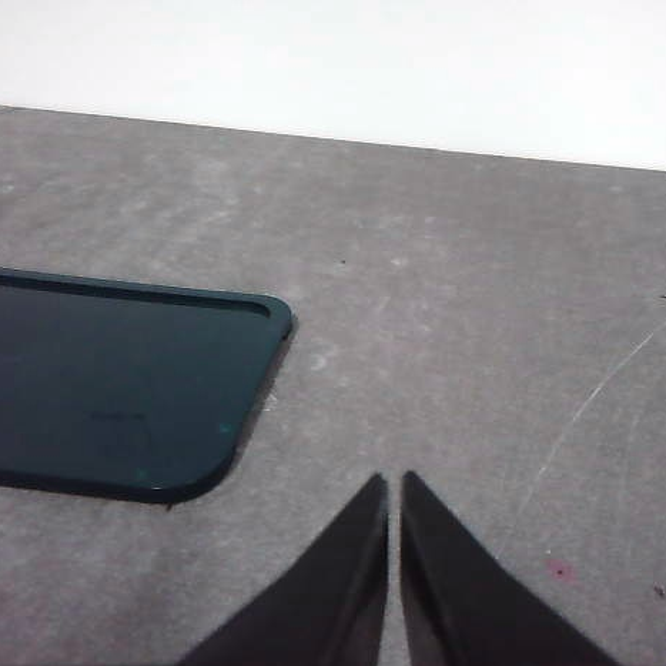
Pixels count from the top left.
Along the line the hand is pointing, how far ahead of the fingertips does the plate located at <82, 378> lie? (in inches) 7.6
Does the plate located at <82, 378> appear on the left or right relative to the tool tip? left
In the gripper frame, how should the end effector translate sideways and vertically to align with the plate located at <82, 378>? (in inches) 6.1 left, then 2.5 down
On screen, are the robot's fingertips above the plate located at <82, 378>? no
